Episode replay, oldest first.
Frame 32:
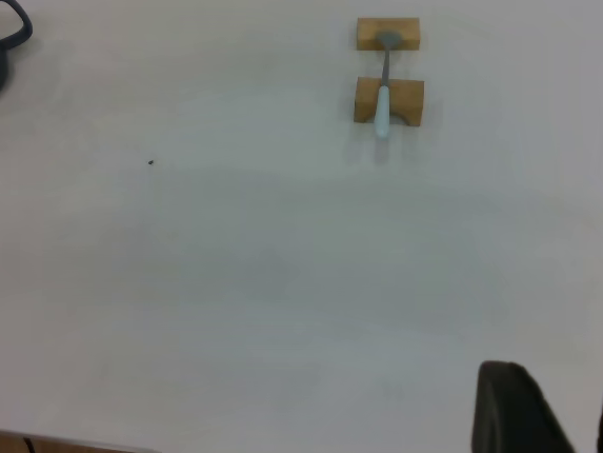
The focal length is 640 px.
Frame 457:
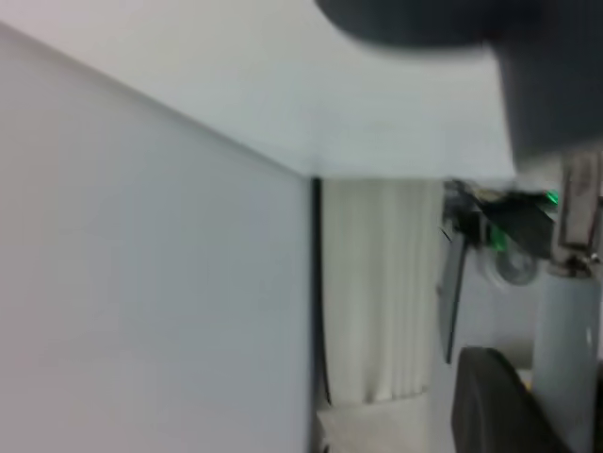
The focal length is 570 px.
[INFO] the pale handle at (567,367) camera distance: 11.6 centimetres
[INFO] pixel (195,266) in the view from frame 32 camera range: 52.4 centimetres
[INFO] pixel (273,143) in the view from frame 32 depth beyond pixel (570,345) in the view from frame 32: 10.1 centimetres
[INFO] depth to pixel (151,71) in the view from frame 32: 63.2 centimetres
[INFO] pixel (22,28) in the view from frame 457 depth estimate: 29.4 centimetres
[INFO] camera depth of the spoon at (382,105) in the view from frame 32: 57.0 centimetres
